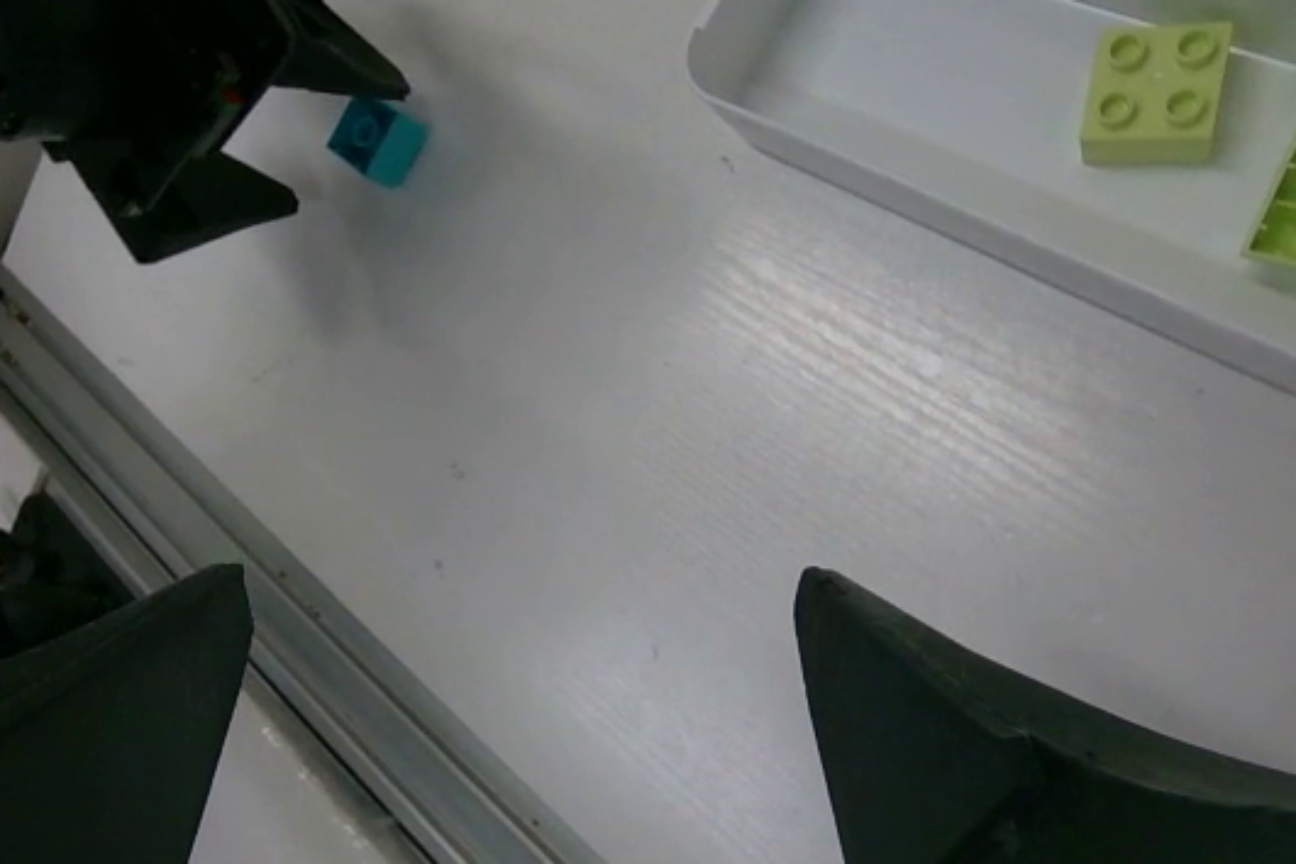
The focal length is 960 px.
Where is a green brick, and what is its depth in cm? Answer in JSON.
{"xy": [1155, 93], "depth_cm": 25.5}
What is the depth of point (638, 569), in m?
0.350
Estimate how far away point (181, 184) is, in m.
0.391
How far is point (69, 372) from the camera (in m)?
0.573
